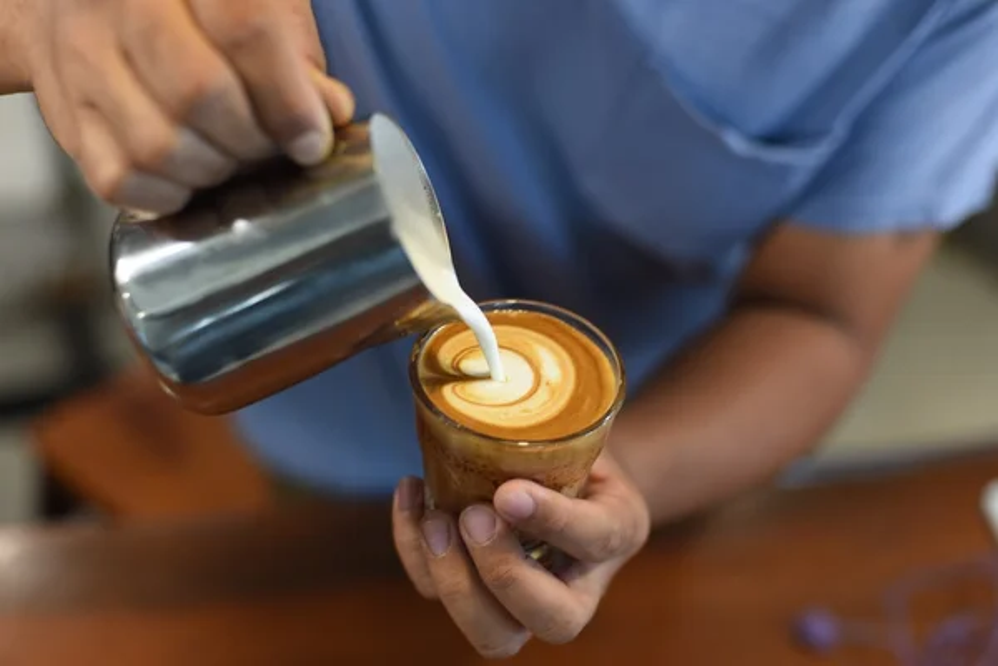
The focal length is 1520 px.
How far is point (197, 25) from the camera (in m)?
0.471
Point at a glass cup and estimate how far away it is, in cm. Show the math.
Location: (506, 460)
Edges: (426, 493), (622, 367)
Span in the image = sqrt((622 - 426)^2 + (493 - 367)^2) = 233 px
Physical span ≈ 8.6 cm
Depth = focal length * physical span / span in the image = 1520 * 8.6 / 233 = 56.1 cm
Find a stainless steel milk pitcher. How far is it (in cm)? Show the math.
Location: (276, 272)
Edges: (133, 342), (433, 195)
Span in the image = sqrt((433 - 133)^2 + (342 - 195)^2) = 334 px
Physical span ≈ 11.1 cm
Depth = focal length * physical span / span in the image = 1520 * 11.1 / 334 = 50.5 cm
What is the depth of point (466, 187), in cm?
72.9
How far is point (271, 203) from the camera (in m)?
0.501
